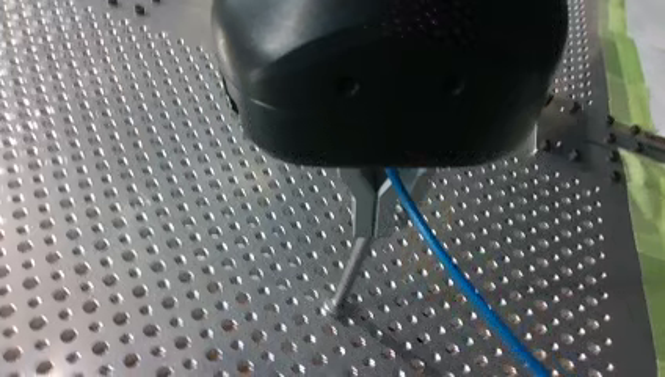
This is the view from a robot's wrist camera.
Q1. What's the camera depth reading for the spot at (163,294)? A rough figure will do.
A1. ~30 cm

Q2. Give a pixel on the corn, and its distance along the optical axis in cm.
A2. Not in view

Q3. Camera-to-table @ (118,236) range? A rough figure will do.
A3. ~32 cm

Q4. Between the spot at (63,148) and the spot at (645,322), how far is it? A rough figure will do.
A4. ~46 cm

